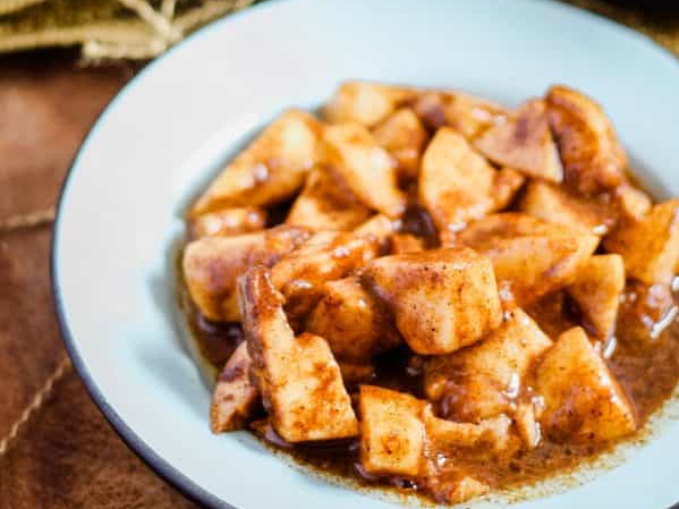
Query: Which one is less deep in the scene, the surface at x=35, y=44 or the cooked apple chunk at x=293, y=367?
Result: cooked apple chunk at x=293, y=367
Query: Do you think the surface at x=374, y=60 or the surface at x=115, y=314 is closer to the camera?
Result: surface at x=115, y=314
Query: I want to know how far the surface at x=414, y=147 is from the camera. Use centimetres. A rough figure will do. Number only.
Result: 57
